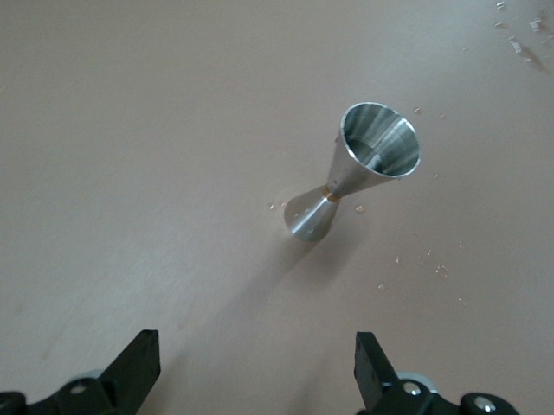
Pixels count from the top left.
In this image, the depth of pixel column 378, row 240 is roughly 11.3 in.
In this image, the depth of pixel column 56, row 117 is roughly 9.8 in.
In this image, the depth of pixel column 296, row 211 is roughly 10.7 in.
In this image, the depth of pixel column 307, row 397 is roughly 8.8 in.
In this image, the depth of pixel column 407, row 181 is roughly 12.7 in.
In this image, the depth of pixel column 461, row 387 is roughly 10.2 in.
